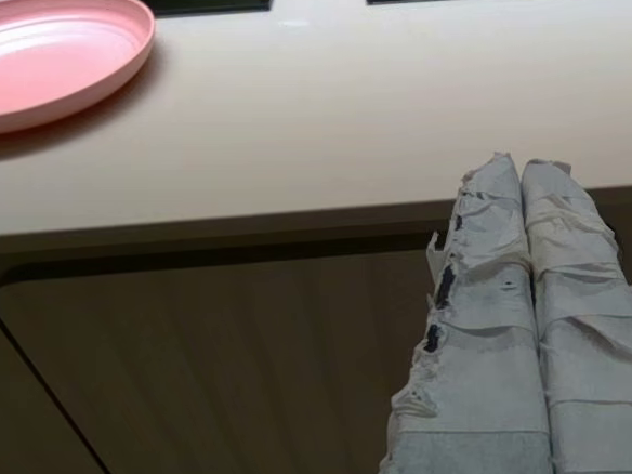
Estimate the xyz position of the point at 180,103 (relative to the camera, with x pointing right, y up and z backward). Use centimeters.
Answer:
(-9.3, 9.5, -53.0)

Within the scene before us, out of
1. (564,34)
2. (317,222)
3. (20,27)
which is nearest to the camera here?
(317,222)

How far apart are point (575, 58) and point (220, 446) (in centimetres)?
41.0

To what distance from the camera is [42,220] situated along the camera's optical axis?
0.452m

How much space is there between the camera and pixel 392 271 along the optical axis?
0.447 m

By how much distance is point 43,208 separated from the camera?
1.512ft

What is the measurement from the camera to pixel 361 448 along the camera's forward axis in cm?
58.8

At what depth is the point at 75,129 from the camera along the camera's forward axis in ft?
1.716

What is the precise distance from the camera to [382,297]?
1.517ft

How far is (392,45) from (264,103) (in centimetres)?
11.7

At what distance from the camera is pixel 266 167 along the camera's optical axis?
45.8cm

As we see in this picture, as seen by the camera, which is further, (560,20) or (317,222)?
(560,20)

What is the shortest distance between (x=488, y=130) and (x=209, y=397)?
28.1 cm

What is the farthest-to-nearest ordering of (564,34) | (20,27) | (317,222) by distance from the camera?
(20,27) → (564,34) → (317,222)

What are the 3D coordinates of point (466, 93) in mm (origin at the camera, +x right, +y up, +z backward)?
(106, 101, -488)

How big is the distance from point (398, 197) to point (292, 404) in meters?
0.207

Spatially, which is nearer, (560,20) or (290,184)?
(290,184)

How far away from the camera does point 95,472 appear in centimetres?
62.0

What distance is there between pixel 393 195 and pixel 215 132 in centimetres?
14.2

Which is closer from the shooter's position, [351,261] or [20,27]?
[351,261]

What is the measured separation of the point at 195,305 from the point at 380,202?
143mm

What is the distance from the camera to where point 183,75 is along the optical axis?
0.559 meters

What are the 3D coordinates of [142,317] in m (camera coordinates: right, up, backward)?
(-0.108, -0.052, -0.487)
